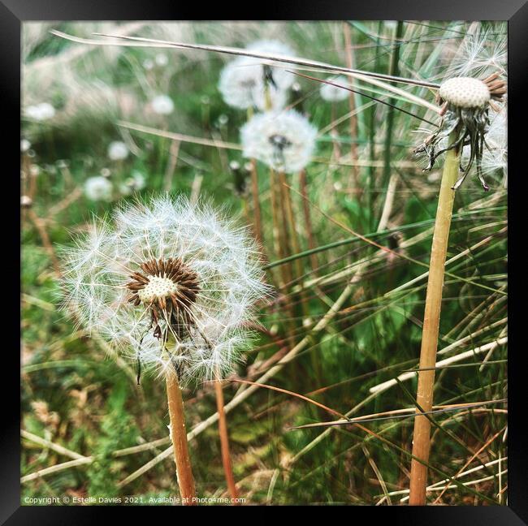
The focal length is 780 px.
Q: Would the brown seed head center seen at (165, 286) make it through a 0.026 m-wide passage? Yes or no?
A: yes
Q: Range to the straw-colored stalk seen at (431, 329)?
A: About 0.168 m from the camera.
